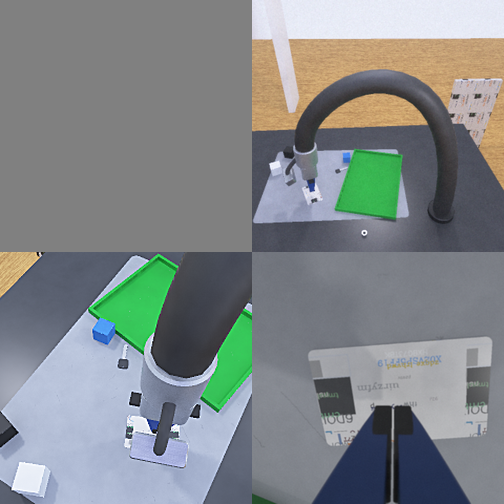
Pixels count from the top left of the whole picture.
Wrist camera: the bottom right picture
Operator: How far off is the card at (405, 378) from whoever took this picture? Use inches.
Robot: 5 in
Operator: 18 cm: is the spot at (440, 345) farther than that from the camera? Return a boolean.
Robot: false
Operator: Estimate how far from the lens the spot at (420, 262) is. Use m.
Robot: 0.10 m
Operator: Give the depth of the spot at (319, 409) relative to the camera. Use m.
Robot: 0.13 m
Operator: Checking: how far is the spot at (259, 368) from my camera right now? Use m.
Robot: 0.12 m
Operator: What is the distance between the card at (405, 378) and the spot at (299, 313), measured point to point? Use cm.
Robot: 6 cm
